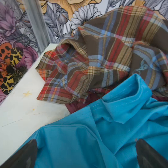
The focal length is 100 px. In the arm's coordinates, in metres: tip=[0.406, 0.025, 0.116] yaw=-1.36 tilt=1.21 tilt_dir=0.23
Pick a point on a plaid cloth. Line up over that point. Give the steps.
Plaid cloth: pixel (110, 54)
Where the gripper would land: (88, 161)
Error right in the image: about 0.044 m
Error up in the image: about 0.140 m
Image right, in the arm's axes = (cos(yaw), sin(yaw)) = (cos(-1.36), sin(-1.36)) = (0.209, -0.978)
Image up, in the arm's axes = (-sin(yaw), cos(yaw)) = (0.978, 0.209)
Move = error right * image right + error up * image up = 0.044 * (0.209, -0.978) + 0.140 * (0.978, 0.209) = (0.146, -0.014) m
New position = tip + move = (0.406, 0.025) + (0.146, -0.014) = (0.552, 0.011) m
Distance to move = sqrt(0.146^2 + (-0.014)^2) = 0.147 m
Lined up to begin with (within 0.02 m)? 0.147 >= 0.02, so no
